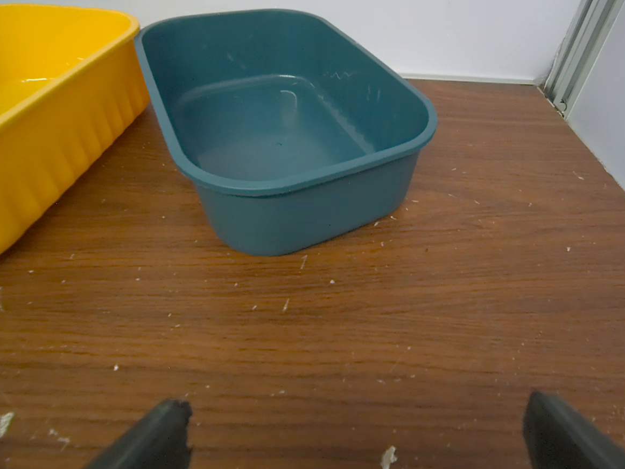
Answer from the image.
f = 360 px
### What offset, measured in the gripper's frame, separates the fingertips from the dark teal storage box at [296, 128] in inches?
1.8 in left, then 0.1 in up, then 10.6 in forward

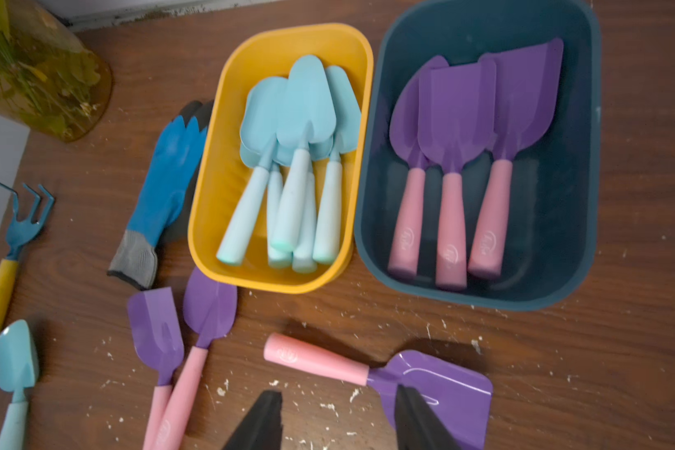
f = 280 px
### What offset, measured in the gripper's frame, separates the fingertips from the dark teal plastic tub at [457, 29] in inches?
4.6 in right, then 5.6 in up, then 10.0 in forward

